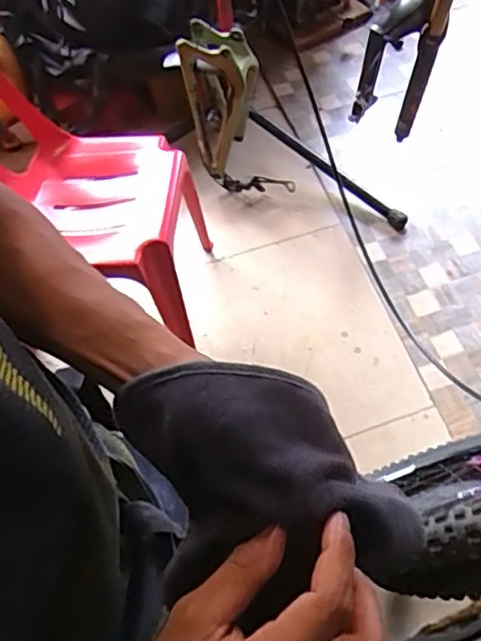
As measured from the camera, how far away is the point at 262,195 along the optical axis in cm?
183.2

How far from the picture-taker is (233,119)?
1647 millimetres

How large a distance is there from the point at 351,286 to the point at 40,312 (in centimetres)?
129.6

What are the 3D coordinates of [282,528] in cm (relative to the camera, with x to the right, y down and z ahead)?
(2.4, 10.8, 34.4)

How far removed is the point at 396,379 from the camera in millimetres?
1515

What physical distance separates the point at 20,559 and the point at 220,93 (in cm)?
162.0

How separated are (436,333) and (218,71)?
0.879 m

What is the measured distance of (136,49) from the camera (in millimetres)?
1776

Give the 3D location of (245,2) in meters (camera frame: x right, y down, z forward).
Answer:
(0.014, -1.011, 1.850)

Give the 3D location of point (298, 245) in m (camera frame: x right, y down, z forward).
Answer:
(0.170, -0.219, 1.759)

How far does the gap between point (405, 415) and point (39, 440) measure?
4.147ft

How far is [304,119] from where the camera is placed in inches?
81.40

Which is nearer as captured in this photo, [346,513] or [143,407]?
[346,513]

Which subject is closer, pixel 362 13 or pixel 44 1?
pixel 44 1

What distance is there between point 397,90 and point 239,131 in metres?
0.619

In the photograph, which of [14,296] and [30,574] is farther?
[14,296]

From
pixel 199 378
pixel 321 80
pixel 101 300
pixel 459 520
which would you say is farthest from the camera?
pixel 321 80

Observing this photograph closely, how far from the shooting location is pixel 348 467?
0.368 metres

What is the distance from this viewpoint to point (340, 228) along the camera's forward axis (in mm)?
1773

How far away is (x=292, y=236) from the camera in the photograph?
1.772m

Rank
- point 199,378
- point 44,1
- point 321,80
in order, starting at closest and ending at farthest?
1. point 199,378
2. point 44,1
3. point 321,80

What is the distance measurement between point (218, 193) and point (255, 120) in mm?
272

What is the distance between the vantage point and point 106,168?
1.427 meters
